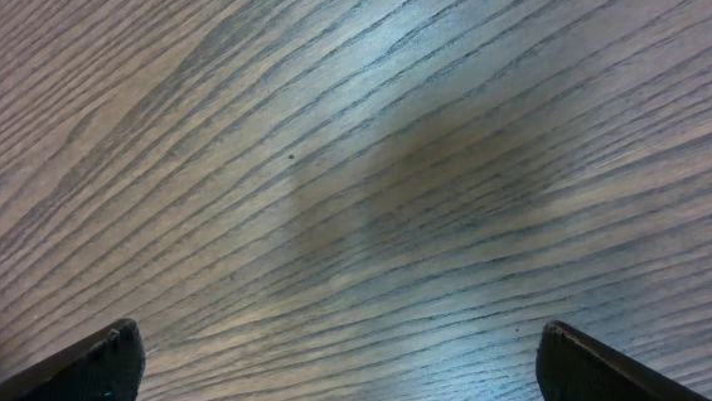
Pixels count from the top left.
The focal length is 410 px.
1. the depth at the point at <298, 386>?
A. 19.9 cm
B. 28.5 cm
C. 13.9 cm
A
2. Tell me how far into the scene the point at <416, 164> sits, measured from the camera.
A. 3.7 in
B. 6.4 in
B
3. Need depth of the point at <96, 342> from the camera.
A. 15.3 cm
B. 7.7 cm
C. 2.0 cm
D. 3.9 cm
B
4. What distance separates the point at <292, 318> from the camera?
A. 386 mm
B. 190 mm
B
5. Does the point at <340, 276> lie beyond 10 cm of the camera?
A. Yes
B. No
A
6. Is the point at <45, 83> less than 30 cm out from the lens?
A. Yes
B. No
A
